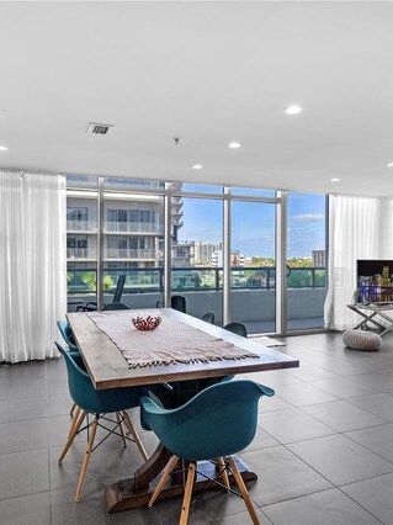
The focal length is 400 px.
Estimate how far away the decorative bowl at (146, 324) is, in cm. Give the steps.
Edges: (132, 323), (162, 320)
Actual size ≈ 23.1 cm
Apparent size = sqrt((162 - 132)^2 + (323 - 320)^2) = 30 px
Distance = focal length * actual size / apparent size = 400 * 23.1 / 30 = 308.0 cm
